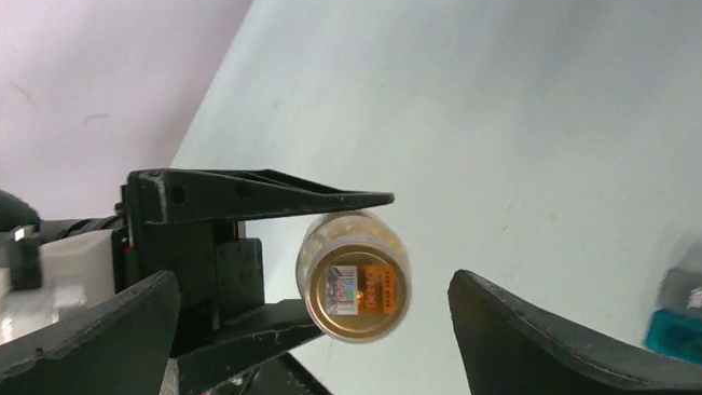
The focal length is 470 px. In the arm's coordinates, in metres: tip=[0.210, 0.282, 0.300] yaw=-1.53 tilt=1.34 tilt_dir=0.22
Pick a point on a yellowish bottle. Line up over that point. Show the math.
Yellowish bottle: pixel (351, 262)
Spot straight below the gripper: (357, 296)
Offset right in the image ≈ 0.000 m
Offset up in the image ≈ 0.011 m
Image right, in the arm's axes = (cos(yaw), sin(yaw)) = (cos(-1.53), sin(-1.53)) = (0.041, -0.999)
Image up, in the arm's axes = (-sin(yaw), cos(yaw)) = (0.999, 0.041)
Move = offset right * image right + offset up * image up = 0.000 * (0.041, -0.999) + 0.011 * (0.999, 0.041) = (0.011, 0.000) m
Goal = tip + move = (0.210, 0.282) + (0.011, 0.000) = (0.221, 0.282) m
Length of the move = sqrt(0.011^2 + 0.000^2) = 0.011 m
Already lined up (within 0.02 m)? 0.011 < 0.02, so yes
